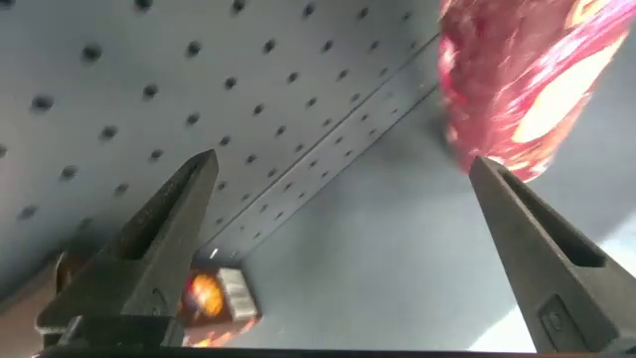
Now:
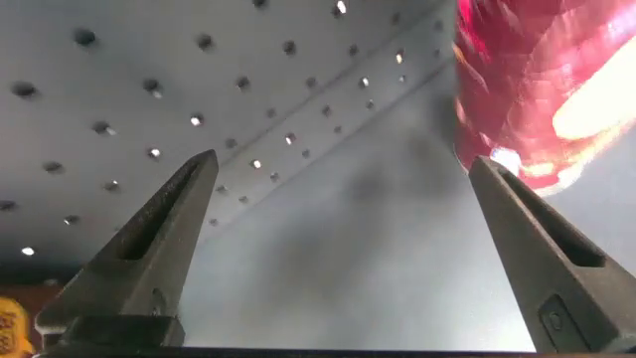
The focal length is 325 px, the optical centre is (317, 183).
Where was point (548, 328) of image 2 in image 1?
on the gripper
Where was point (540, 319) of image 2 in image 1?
on the gripper
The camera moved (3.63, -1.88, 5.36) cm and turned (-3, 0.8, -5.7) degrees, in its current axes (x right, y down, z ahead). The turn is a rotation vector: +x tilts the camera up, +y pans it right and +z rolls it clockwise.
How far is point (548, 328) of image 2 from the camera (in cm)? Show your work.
Match in image 1: it moves with the camera, so can't triangulate
Depth ~ 8.3 cm
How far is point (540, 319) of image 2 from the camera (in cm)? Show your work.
Match in image 1: it moves with the camera, so can't triangulate
Depth ~ 8.6 cm
